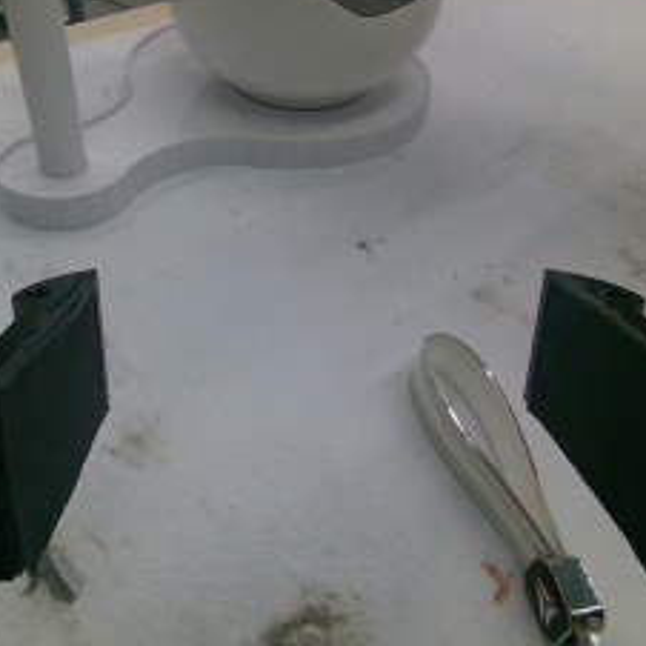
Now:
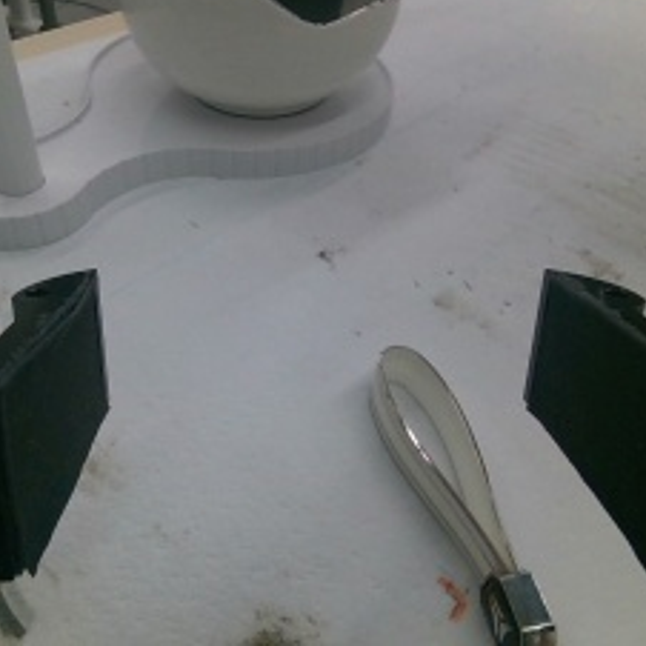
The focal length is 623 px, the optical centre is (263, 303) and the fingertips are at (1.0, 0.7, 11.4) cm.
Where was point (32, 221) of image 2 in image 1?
[76, 203]
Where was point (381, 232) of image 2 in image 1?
[420, 226]
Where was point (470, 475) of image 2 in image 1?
[513, 462]
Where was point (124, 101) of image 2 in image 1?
[164, 90]
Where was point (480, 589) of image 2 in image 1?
[525, 574]
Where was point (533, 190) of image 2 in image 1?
[570, 189]
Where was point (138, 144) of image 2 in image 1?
[178, 132]
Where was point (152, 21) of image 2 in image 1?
[199, 10]
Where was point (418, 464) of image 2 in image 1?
[463, 449]
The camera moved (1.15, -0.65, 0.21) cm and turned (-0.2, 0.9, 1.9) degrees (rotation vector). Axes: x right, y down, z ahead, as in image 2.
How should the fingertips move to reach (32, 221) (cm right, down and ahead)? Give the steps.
In image 1: (76, 203)
Lens distortion: small
Corrected for the turn = (76, 203) rotated by (0.2, -0.9, -1.9) degrees = (62, 207)
Shift in x = 62 - 32 = 30 px
Pixels from centre = 62 - 263 = -201 px
Depth = (focal length · move right - pixels from centre · move ahead) / shift = (623 · 1.15 - (-201) · 0.21) / 30 = (716.45 - (-42.21)) / 30 = 758.66 / 30 = 25.3 cm
Right of the camera = (x - centre x) · depth / focal length = (32 - 263) · 25.3 / 623 = -9.4 cm
Down from the camera = (y - centre y) · depth / focal length = (221 - 303) · 25.3 / 623 = -3.3 cm
Offset = (right, down, depth) - fingertips = (-9.4, -3.3, 25.3) - (1.0, 0.7, 11.4) = (-10.4, -4.0, 13.9) cm
Between the fingers? no
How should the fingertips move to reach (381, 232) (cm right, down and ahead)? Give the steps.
In image 1: (420, 226)
Lens distortion: small
Corrected for the turn = (420, 226) rotated by (0.2, -0.9, -1.9) degrees = (407, 219)
Shift in x = 407 - 381 = 26 px
Pixels from centre = 407 - 263 = 144 px
Depth = (focal length · move right - pixels from centre · move ahead) / shift = (623 · 1.15 - 144 · 0.21) / 26 = (716.45 - 30.24) / 26 = 686.21 / 26 = 26.4 cm
Right of the camera = (x - centre x) · depth / focal length = (381 - 263) · 26.4 / 623 = 5.0 cm
Down from the camera = (y - centre y) · depth / focal length = (232 - 303) · 26.4 / 623 = -3.0 cm
Offset = (right, down, depth) - fingertips = (5.0, -3.0, 26.4) - (1.0, 0.7, 11.4) = (4.0, -3.7, 15.0) cm
Between the fingers? no
